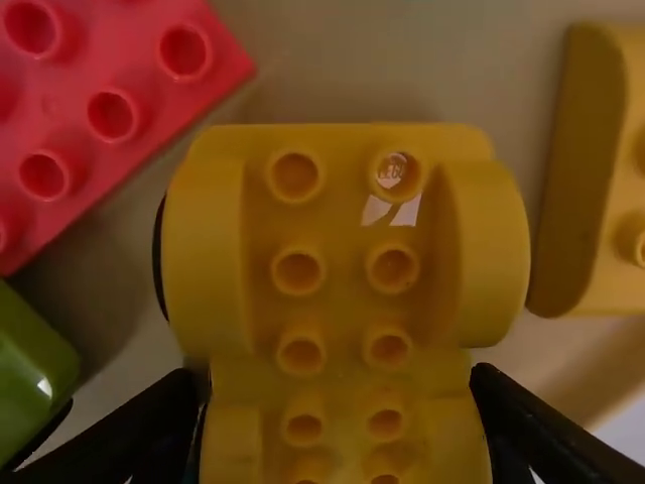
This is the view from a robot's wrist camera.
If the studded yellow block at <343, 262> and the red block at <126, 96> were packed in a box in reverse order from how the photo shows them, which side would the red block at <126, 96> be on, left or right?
Right.
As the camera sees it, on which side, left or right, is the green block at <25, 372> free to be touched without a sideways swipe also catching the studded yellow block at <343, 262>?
Left.
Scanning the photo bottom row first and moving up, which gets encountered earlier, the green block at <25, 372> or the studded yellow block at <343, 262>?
The green block.
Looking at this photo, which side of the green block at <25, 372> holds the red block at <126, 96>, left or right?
Right.
